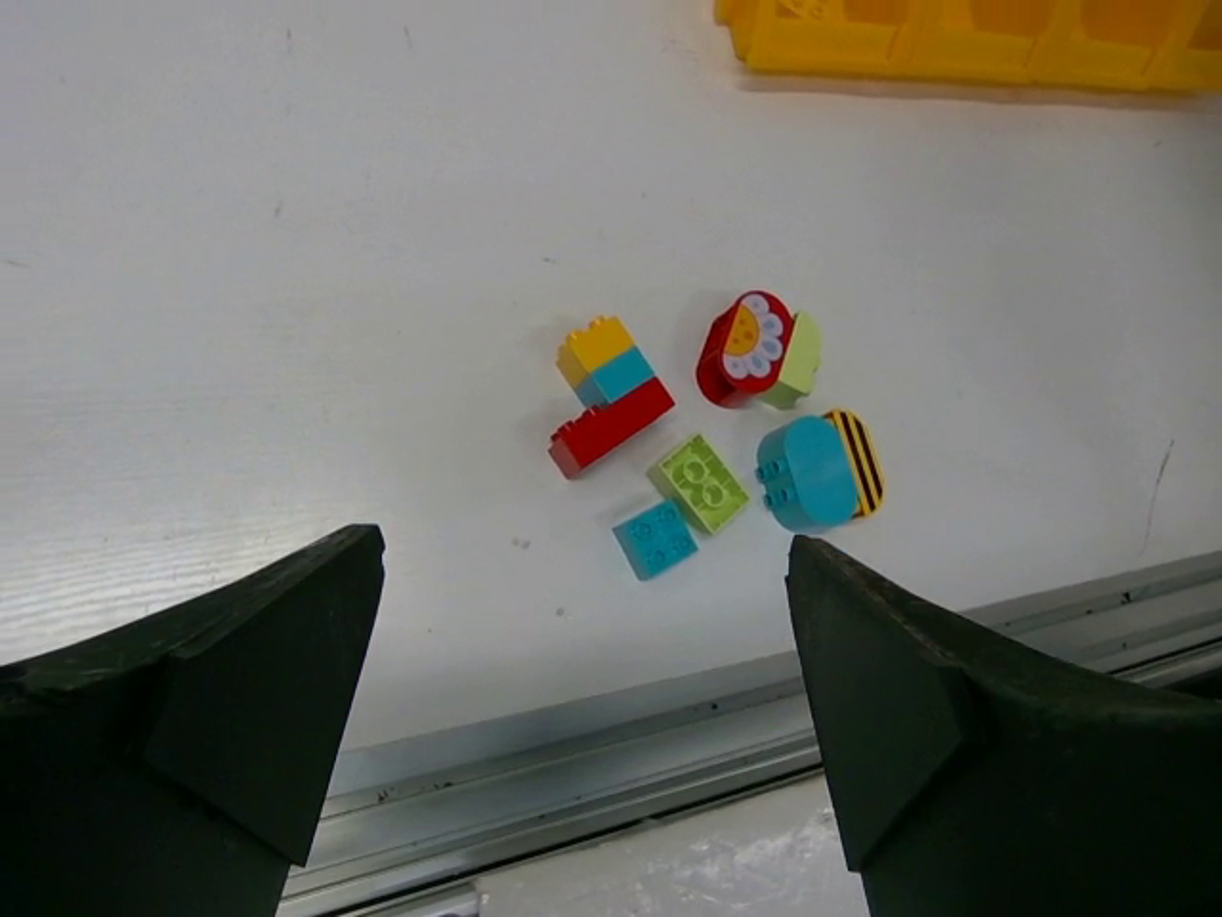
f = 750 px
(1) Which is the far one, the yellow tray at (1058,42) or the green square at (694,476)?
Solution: yellow tray
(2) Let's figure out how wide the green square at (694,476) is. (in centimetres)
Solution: 4.7
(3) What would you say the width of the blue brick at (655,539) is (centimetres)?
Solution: 3.6
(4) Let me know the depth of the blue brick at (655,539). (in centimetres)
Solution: 39.0
